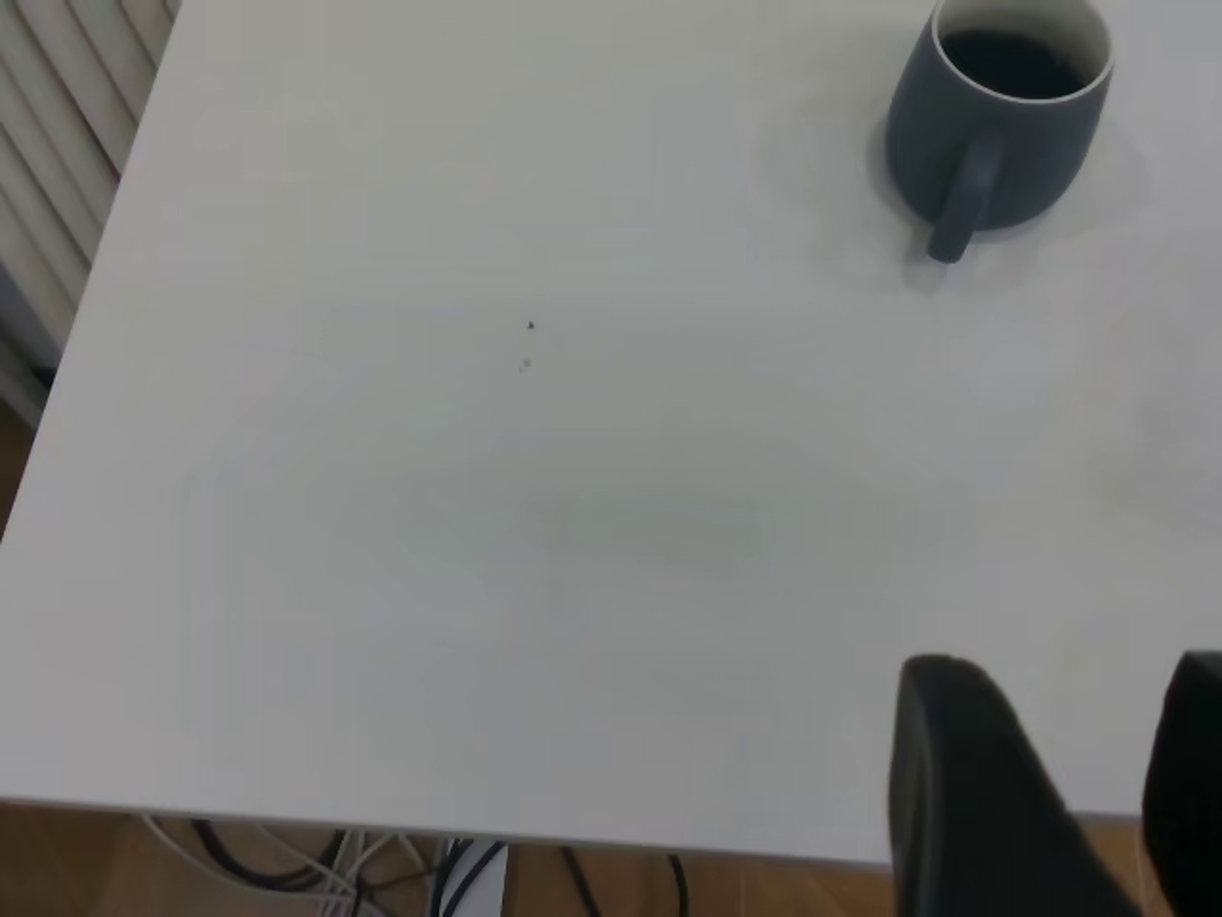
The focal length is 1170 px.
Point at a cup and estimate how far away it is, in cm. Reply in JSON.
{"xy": [999, 107], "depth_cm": 50.1}
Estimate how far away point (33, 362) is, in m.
0.90
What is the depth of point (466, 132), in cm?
60.3
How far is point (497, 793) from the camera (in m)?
0.46
